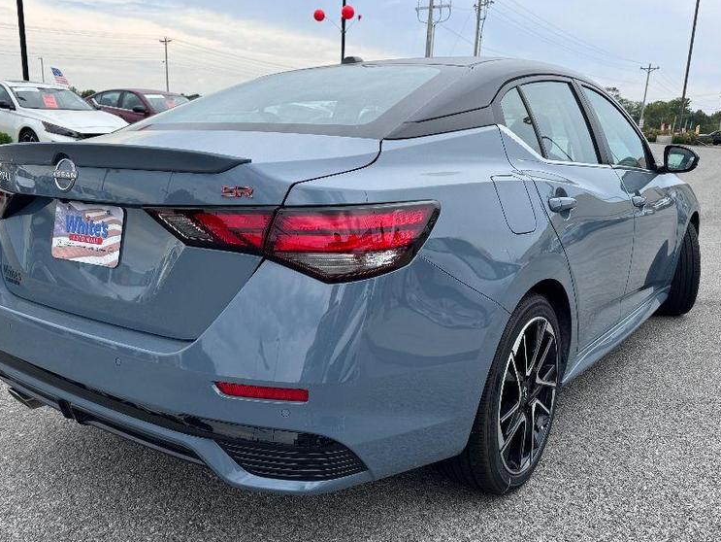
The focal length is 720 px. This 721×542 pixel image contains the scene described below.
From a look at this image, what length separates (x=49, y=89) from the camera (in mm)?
14098

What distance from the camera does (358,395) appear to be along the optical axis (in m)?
1.86

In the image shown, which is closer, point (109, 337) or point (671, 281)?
point (109, 337)

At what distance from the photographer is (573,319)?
9.23ft

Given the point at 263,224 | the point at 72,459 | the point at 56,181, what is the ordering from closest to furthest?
the point at 263,224 < the point at 56,181 < the point at 72,459

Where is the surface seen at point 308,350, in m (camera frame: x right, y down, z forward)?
(-0.13, 0.20, 1.77)

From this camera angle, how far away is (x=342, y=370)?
181 cm

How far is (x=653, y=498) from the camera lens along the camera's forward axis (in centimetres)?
253

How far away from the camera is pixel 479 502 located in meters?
2.47

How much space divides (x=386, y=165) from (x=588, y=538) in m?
1.34

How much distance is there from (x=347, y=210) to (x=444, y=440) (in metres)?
0.79

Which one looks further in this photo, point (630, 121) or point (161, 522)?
point (630, 121)

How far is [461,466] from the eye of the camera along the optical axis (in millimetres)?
2368

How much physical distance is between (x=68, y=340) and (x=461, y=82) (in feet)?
5.16

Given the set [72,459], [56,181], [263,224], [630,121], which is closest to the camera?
[263,224]

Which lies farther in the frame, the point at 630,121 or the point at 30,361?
the point at 630,121

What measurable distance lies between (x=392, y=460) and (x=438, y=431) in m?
0.17

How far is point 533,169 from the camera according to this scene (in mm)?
2595

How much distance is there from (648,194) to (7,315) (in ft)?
9.83

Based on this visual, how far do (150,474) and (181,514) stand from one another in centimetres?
31

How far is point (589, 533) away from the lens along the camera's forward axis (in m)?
2.30

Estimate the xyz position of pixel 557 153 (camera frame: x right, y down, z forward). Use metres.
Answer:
(0.80, -0.47, 2.93)

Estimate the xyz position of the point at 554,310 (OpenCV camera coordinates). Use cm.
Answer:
(74, 15, 273)
